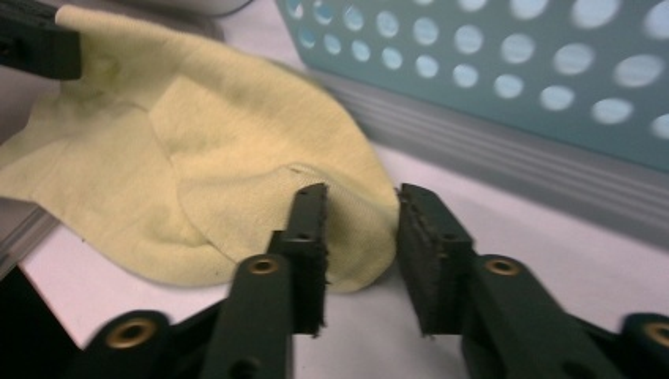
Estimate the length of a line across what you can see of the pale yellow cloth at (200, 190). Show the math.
True size ≈ 9.3 cm
Opposite edges: (166, 281), (252, 57)
Size in pixels = √((252 − 166)² + (281 − 57)²) = 240 px
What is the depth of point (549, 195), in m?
0.116
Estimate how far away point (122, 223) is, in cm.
14.2
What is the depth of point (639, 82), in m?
0.090
